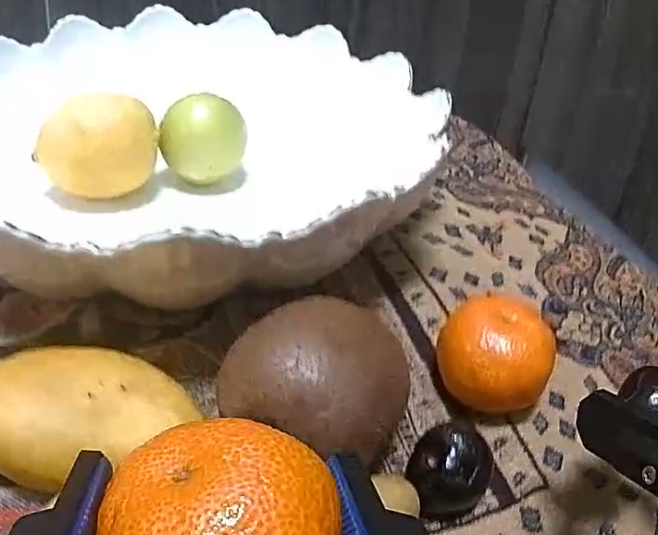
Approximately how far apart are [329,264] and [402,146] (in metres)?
0.10

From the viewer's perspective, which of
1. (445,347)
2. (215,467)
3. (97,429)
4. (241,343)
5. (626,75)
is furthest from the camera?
(626,75)

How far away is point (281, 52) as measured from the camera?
36.6 centimetres

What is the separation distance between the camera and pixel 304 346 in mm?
159

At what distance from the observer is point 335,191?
301 millimetres

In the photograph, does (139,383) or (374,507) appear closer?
(374,507)

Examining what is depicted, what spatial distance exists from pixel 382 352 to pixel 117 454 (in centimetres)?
8.3

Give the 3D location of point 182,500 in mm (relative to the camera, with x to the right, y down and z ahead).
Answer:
(-24, 39, 88)

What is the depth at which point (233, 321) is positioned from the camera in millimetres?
228

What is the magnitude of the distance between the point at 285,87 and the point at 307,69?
1.9 cm

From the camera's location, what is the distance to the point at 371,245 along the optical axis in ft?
0.94

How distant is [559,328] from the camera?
254mm

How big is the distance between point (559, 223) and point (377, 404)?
23.1 cm

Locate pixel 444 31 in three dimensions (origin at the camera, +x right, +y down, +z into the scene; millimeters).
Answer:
(144, -274, 620)

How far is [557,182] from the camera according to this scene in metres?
0.52

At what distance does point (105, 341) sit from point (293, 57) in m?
0.24

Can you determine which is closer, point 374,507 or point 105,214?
point 374,507

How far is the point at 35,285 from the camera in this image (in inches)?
7.05

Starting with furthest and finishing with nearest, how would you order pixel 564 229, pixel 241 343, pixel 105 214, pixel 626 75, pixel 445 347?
pixel 626 75 → pixel 564 229 → pixel 105 214 → pixel 445 347 → pixel 241 343

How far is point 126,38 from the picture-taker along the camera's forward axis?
35.6 cm

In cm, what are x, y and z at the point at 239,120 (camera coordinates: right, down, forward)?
(-4.4, -7.6, 28.6)

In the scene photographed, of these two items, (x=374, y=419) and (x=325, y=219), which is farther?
(x=325, y=219)

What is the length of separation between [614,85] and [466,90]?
0.20m
